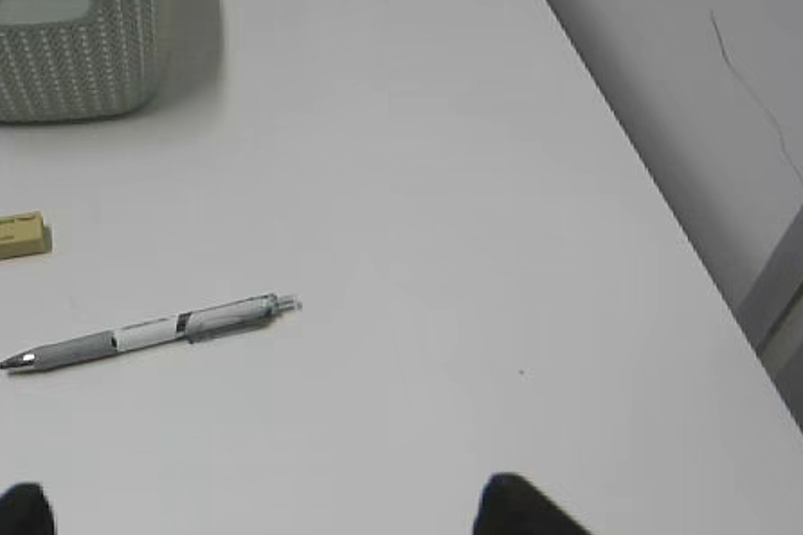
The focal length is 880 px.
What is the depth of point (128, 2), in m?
0.471
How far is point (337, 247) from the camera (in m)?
0.467
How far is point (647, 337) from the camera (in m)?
0.428
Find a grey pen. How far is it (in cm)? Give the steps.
Position in the image: (247, 314)
Endpoints: (4, 369), (299, 302)
Size in the image = sqrt((299 - 4)^2 + (369 - 302)^2) = 303 px
Physical size ≈ 14.6 cm
Depth = focal length * physical size / size in the image = 880 * 14.6 / 303 = 42.4 cm
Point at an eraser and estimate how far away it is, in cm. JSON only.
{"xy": [15, 235], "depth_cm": 46.2}
